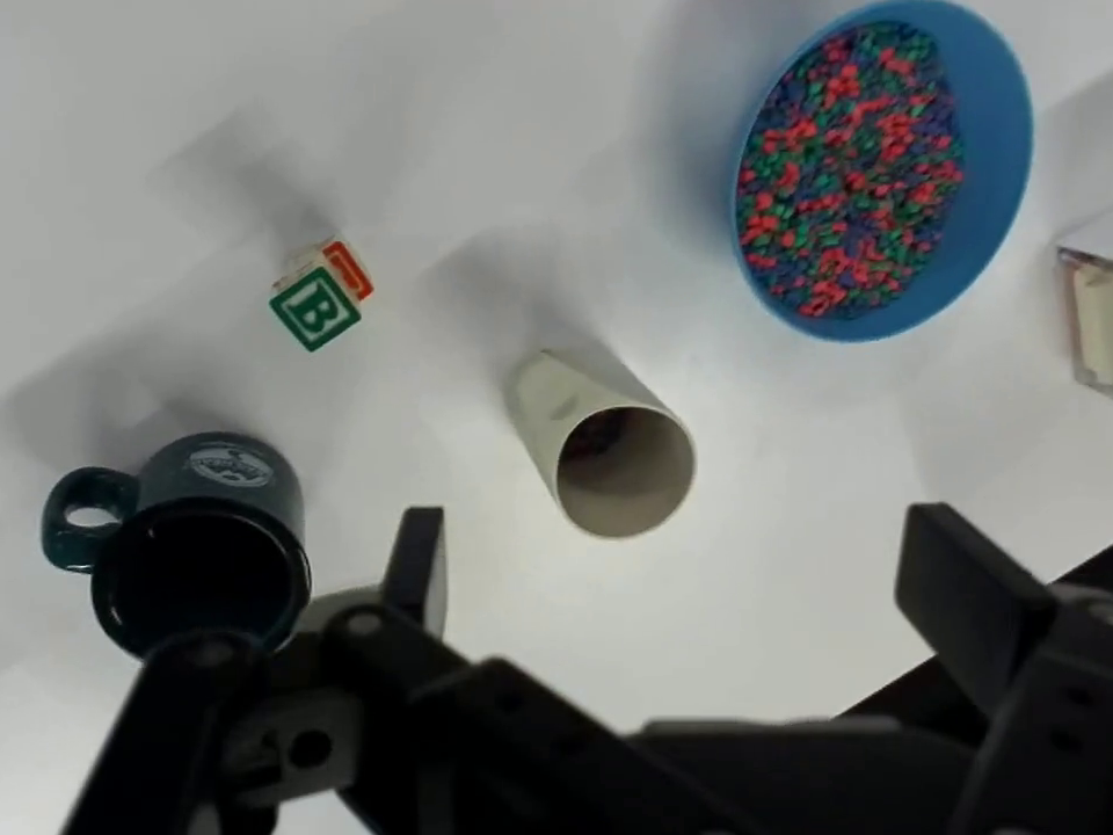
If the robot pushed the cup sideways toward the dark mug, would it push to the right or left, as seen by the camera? left
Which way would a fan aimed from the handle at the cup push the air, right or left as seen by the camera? right
